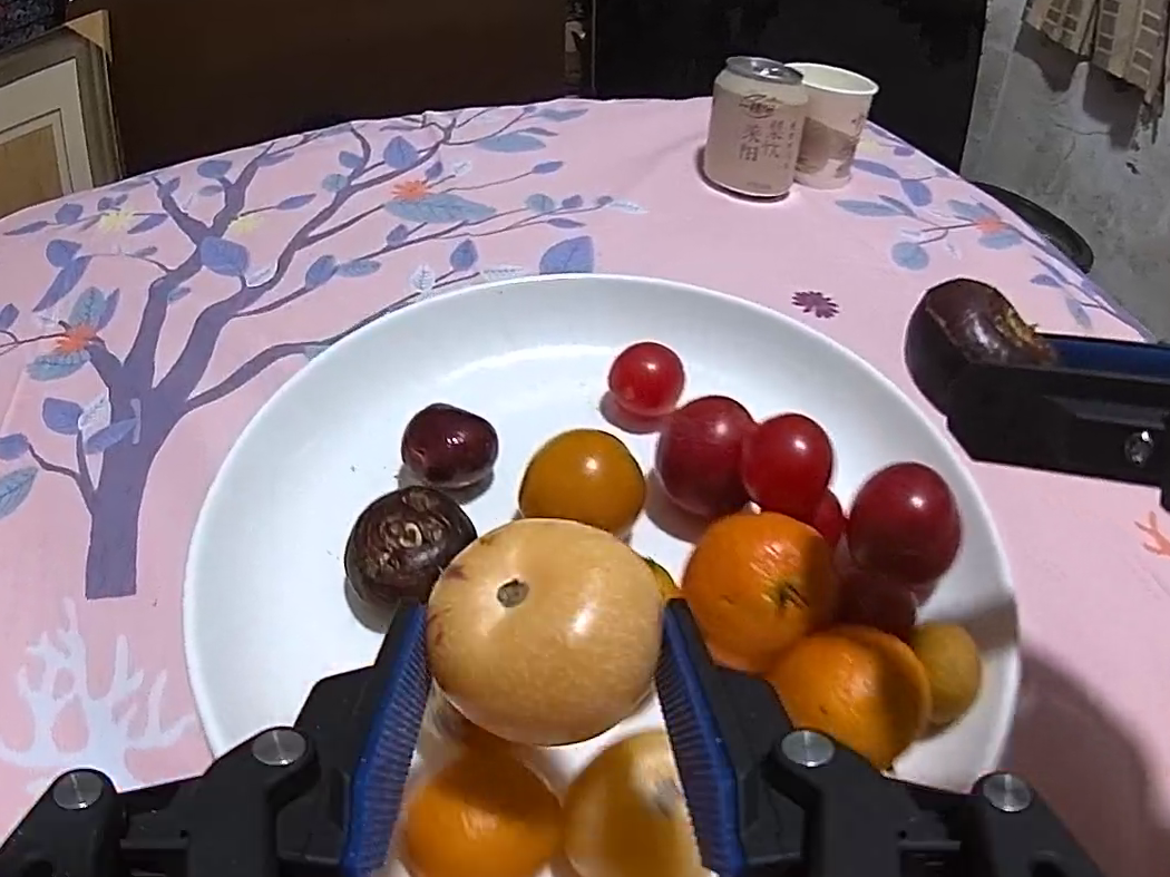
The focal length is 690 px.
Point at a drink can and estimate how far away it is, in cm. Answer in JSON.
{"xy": [754, 127], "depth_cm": 39.7}
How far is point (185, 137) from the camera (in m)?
1.006
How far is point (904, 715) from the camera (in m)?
0.141
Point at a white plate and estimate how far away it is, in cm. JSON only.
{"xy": [329, 430], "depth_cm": 23.7}
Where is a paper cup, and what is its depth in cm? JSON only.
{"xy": [830, 124], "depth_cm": 41.7}
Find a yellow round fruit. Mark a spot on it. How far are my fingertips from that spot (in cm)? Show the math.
Where the fingertips would meet: at (539, 629), depth: about 13.1 cm
Yellow round fruit: at (546, 631), depth: about 10.2 cm
Ahead = object depth - fingertip depth = 10.2 - 13.1 = -2.9 cm
Right of the fingertips: about 0.1 cm
Down from the fingertips: about -0.7 cm
Total distance = sqrt(ahead^2 + right^2 + down^2) = sqrt((-2.9)^2 + 0.1^2 + (-0.7)^2) = 3.0 cm
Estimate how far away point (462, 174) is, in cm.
43.0
